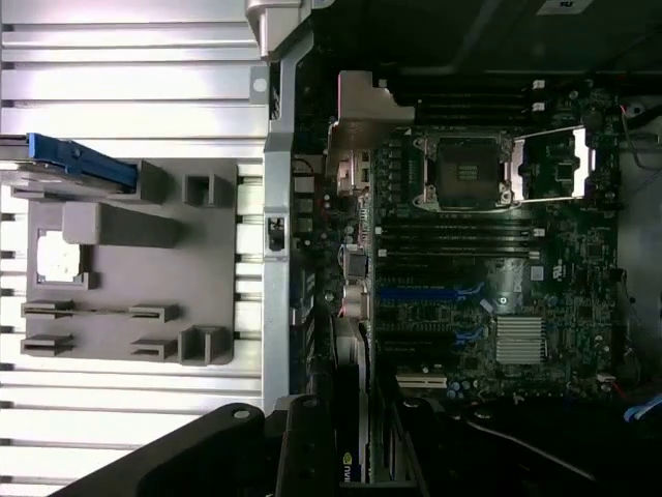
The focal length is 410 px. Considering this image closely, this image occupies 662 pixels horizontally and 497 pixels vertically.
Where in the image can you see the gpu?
(356, 456)

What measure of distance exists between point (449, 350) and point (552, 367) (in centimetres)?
10.0

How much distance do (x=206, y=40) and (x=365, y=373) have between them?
0.410m

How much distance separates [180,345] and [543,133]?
379 millimetres

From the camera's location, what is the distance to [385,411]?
0.116m

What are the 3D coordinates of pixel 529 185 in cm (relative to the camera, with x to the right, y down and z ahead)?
(18.9, -6.4, 38.5)

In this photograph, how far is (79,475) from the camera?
42.9 centimetres

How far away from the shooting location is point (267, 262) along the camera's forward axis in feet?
0.810

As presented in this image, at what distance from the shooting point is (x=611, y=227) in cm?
38.5

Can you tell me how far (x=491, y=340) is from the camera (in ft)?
1.277

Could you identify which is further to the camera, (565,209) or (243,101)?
(243,101)

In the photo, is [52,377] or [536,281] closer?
[536,281]

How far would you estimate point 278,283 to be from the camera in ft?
0.809

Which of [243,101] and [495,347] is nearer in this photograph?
[495,347]

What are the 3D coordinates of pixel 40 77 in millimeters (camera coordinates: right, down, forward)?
(-310, -189, 432)

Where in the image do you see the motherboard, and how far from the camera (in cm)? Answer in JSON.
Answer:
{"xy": [559, 259], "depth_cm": 38.7}

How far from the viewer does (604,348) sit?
0.376m

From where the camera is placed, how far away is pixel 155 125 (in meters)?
0.424
